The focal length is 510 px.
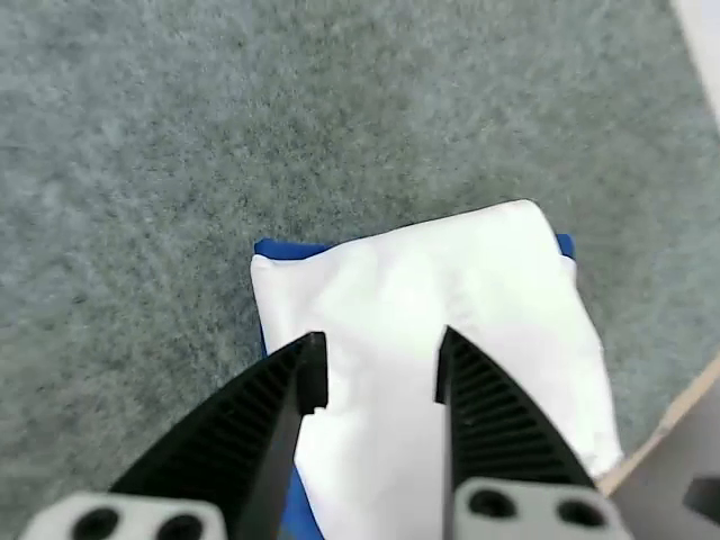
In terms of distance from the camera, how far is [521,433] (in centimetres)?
9.3

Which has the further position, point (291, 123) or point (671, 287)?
point (671, 287)

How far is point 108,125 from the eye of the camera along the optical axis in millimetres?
237

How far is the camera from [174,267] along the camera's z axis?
9.50 inches

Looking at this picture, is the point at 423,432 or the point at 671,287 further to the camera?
the point at 671,287

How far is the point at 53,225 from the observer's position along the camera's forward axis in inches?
8.81

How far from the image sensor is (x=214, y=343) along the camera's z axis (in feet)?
0.802

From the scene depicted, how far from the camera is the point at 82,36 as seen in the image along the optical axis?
9.26 inches

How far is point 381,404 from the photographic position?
24.5 centimetres

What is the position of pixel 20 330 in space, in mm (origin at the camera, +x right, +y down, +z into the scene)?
(-135, 28, 214)

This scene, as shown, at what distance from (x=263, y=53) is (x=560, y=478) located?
249 mm

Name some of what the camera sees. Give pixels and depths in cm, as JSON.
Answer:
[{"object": "folded blue shirt", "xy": [281, 251], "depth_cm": 24.7}, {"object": "folded white shirt", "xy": [394, 326], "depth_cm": 25.2}]

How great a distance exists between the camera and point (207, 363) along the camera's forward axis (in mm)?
242

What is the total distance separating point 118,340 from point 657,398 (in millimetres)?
348

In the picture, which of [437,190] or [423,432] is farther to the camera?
[437,190]

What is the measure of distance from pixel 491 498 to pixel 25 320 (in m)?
0.209

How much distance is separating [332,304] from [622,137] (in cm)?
26.9

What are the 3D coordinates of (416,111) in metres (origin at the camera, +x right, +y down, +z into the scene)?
(0.042, -0.090, 0.305)
